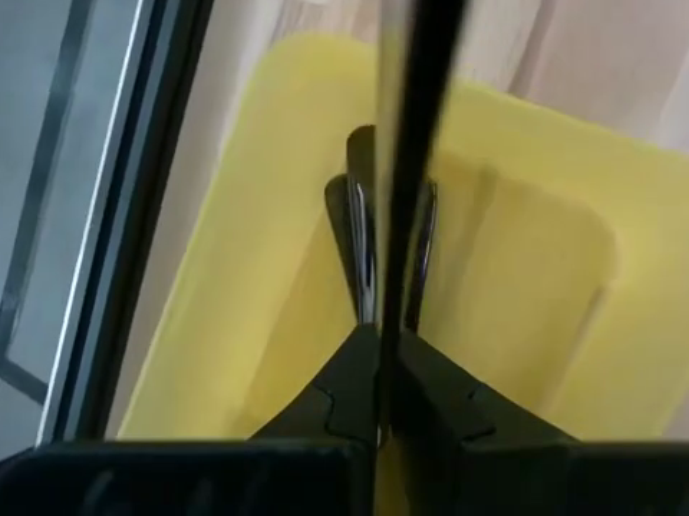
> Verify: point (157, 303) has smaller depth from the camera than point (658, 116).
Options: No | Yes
No
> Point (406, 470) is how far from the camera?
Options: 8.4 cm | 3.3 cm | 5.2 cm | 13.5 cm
8.4 cm
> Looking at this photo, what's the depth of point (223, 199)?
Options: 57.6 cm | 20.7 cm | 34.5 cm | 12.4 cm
20.7 cm
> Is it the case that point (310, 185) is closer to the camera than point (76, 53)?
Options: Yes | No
Yes
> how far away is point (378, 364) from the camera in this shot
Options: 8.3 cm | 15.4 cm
8.3 cm
